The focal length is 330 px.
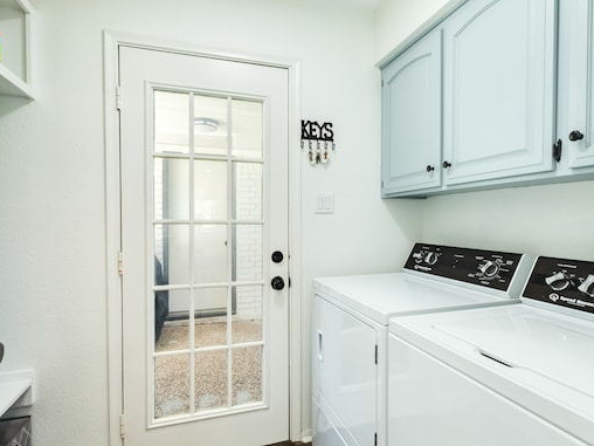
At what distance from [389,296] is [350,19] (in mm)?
1660

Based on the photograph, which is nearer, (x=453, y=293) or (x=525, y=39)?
(x=525, y=39)

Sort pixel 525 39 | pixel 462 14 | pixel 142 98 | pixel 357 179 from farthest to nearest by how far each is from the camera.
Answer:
pixel 357 179 → pixel 142 98 → pixel 462 14 → pixel 525 39

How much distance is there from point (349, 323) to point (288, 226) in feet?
2.26

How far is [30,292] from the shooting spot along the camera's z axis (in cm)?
157

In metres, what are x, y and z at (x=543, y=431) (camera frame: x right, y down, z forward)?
(0.48, 0.41, 0.64)

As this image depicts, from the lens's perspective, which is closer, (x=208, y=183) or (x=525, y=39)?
(x=525, y=39)

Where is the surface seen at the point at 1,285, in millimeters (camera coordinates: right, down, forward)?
(-1332, 281, 1546)

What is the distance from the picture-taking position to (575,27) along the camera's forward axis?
39.3 inches

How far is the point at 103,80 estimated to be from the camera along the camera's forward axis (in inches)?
64.8

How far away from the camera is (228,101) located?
184cm

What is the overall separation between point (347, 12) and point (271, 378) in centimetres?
220

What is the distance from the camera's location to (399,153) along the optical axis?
6.18 feet

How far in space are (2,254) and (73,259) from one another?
273mm

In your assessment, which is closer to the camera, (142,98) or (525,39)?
(525,39)

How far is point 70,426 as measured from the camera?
161 cm

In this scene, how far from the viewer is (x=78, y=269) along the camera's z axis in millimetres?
1625

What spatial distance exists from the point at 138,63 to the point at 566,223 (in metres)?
2.07

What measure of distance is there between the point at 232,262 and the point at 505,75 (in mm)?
1505

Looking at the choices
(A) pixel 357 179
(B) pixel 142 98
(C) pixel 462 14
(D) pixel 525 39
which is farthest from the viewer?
(A) pixel 357 179

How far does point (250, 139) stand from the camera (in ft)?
6.17

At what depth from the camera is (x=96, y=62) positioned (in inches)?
64.7

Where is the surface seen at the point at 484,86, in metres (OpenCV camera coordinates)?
(0.75, -0.55, 1.32)
